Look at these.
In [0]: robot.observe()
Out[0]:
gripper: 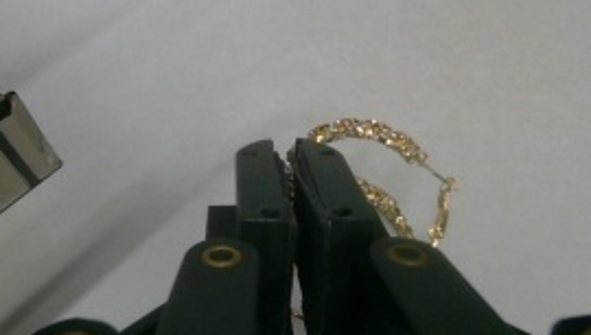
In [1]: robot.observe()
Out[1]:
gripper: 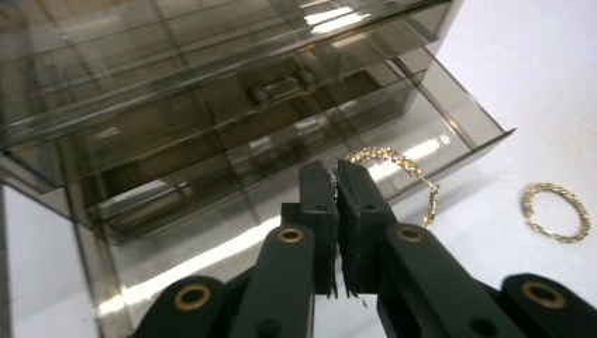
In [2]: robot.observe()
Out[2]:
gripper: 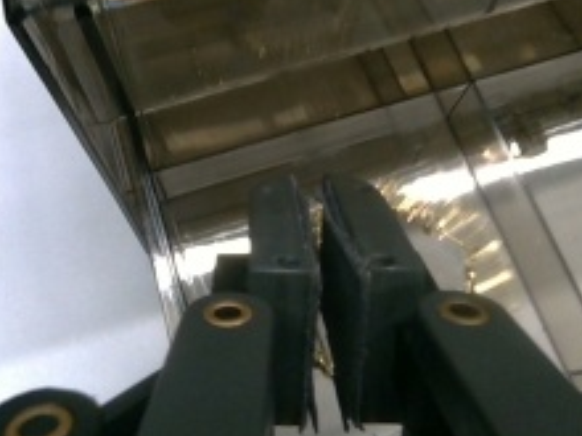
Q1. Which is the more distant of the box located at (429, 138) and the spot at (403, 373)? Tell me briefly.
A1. The box located at (429, 138), I'd say.

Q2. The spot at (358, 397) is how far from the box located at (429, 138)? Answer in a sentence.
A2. That's roughly 11.9 cm.

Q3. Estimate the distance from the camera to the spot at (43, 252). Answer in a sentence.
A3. I'd estimate 16.4 cm.

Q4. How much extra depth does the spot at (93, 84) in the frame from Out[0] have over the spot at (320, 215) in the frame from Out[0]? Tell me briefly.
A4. 6.1 cm behind.

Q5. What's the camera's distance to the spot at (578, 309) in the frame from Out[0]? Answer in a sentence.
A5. It's roughly 13.5 cm from the lens.

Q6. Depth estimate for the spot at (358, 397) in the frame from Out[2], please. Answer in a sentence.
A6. It's about 8.1 cm away.

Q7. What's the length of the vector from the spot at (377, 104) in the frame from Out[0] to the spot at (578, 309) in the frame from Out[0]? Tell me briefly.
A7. Close to 7.6 cm.

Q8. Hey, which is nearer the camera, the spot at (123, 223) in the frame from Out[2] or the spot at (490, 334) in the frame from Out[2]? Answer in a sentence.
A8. The spot at (490, 334) in the frame from Out[2] is in front.

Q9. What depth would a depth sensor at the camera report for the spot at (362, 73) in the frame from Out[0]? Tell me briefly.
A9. Roughly 15.7 cm.

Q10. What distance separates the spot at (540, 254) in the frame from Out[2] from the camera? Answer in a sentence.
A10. I'd say 17.3 cm.

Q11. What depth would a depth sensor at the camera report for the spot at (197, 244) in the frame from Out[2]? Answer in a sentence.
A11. Its depth is about 16.2 cm.

